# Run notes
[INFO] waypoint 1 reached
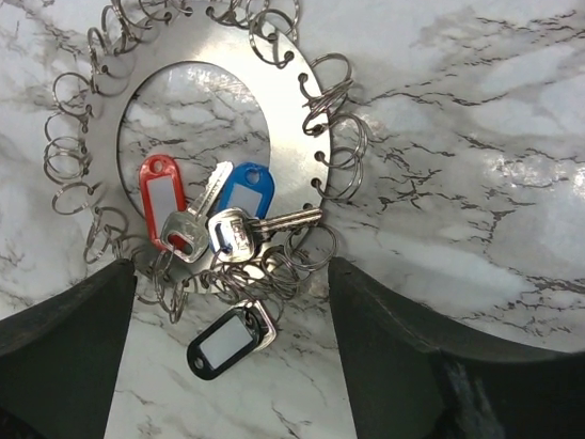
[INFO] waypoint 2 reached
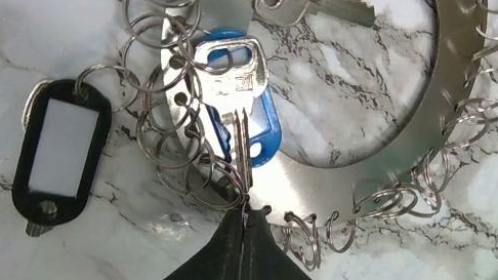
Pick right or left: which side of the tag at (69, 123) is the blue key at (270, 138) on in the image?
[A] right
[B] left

A

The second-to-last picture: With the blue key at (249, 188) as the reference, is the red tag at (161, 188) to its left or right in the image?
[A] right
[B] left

B

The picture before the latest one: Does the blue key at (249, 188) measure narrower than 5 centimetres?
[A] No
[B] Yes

B

